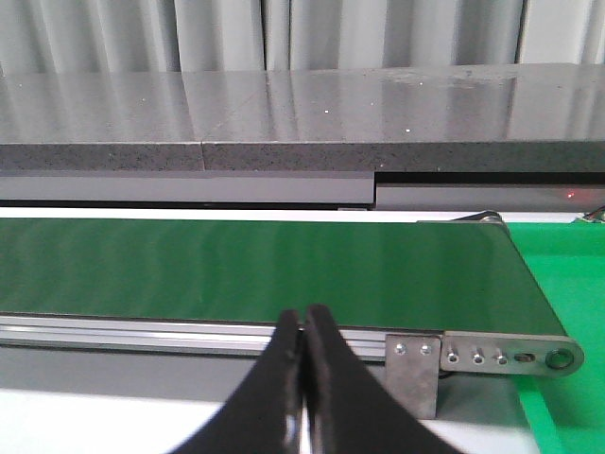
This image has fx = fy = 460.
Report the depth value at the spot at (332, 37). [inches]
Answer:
46.2 in or so.
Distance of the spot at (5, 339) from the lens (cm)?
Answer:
Somewhere near 33.0 cm.
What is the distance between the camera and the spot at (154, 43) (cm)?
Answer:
I'd say 117.6 cm.
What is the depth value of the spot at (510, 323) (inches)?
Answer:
Around 11.4 in.
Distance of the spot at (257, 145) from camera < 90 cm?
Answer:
Yep
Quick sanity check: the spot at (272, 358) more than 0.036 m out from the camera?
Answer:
Yep
